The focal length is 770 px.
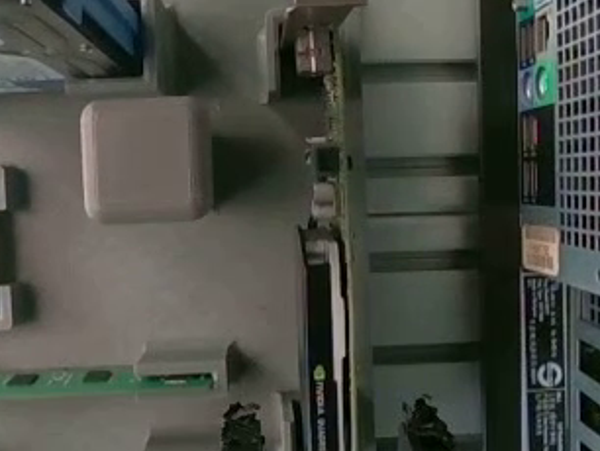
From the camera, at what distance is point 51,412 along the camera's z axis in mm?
320

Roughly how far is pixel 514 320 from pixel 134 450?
0.17m

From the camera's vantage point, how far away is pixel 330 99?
247mm

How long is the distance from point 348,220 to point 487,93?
100 mm

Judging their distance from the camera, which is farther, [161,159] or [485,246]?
[485,246]

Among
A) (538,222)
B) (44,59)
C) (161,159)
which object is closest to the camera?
(161,159)

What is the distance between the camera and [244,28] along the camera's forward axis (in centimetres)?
31.8

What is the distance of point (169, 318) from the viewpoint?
320 mm

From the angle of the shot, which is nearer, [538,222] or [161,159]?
[161,159]

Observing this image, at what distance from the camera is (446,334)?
1.079ft

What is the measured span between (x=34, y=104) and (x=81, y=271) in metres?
0.07

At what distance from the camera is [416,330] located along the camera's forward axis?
329mm

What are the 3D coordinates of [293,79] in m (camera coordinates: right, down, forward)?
(-0.003, -0.058, 0.305)

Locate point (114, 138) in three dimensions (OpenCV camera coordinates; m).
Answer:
(-0.043, -0.020, 0.177)

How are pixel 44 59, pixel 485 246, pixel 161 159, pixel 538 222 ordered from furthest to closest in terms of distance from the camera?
pixel 485 246 → pixel 538 222 → pixel 44 59 → pixel 161 159

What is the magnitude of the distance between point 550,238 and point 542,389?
0.230ft

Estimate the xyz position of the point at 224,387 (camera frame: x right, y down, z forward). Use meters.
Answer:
(-0.029, 0.062, 0.298)

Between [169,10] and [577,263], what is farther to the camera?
[169,10]

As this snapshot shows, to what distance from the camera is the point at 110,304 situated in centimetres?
31.9

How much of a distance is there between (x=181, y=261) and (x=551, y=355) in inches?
6.11

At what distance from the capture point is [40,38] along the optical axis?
0.694 feet

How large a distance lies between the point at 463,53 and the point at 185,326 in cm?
16.3

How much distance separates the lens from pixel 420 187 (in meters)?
0.33
